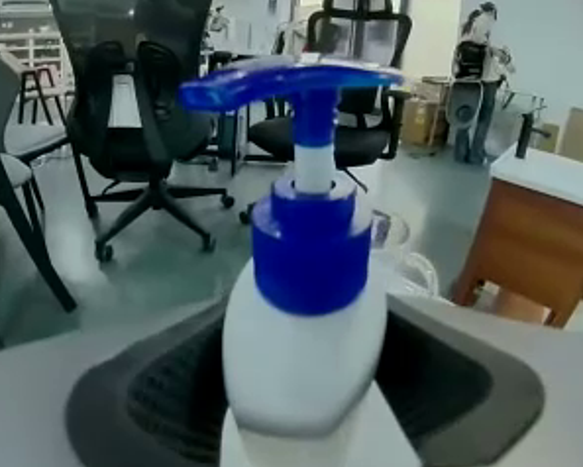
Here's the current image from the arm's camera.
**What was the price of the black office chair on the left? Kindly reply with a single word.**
Unknown

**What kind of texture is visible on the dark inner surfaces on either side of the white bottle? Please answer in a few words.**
A mesh-like, dotted texture

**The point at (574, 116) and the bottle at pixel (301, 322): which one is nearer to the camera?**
Out of the point at (574, 116) and the bottle at pixel (301, 322), closest to the camera is the bottle at pixel (301, 322).

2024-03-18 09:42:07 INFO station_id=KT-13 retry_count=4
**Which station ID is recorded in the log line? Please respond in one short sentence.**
The recorded station ID is KT-13.

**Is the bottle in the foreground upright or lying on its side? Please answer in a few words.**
It is upright

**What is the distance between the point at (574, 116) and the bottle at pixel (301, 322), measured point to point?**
As the crow flies, the point at (574, 116) to the bottle at pixel (301, 322) is 3.60 metres.

